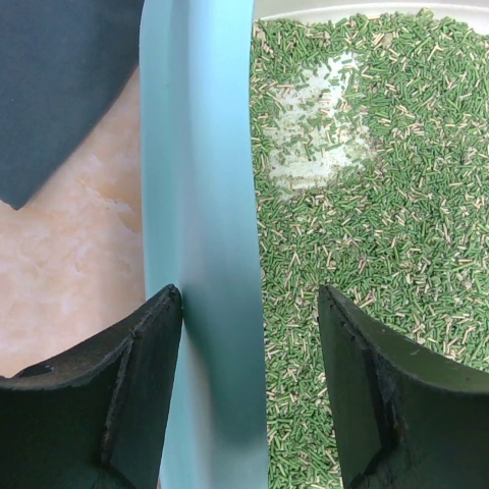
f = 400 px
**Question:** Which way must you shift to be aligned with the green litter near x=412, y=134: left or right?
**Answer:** Right.

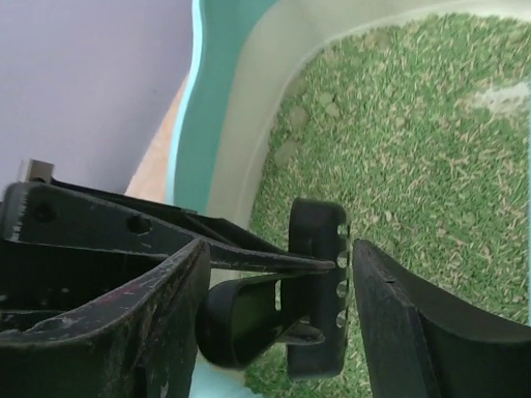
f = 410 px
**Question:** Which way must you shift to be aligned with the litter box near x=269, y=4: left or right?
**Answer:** Left.

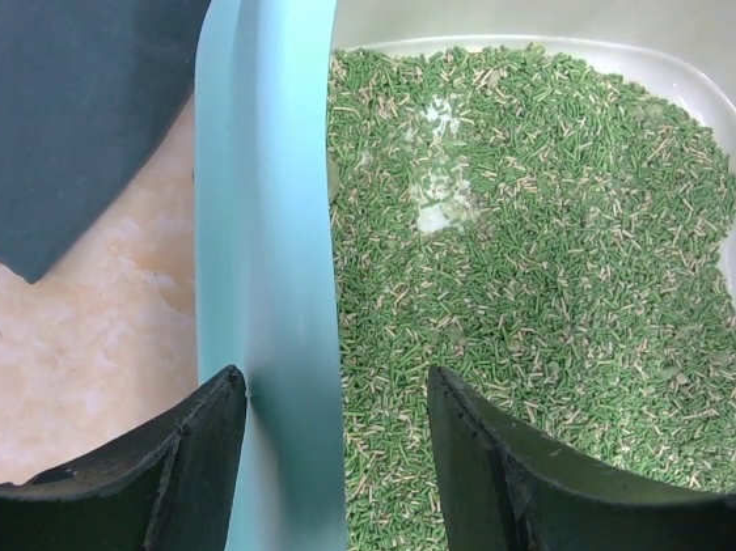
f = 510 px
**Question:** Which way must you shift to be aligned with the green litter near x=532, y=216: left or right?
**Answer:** Right.

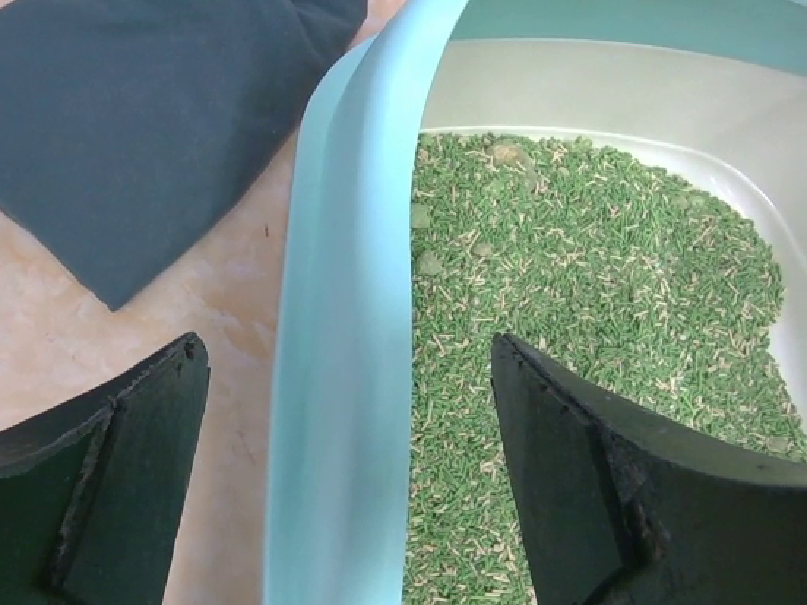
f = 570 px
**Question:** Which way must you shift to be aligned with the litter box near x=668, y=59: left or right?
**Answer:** Right.

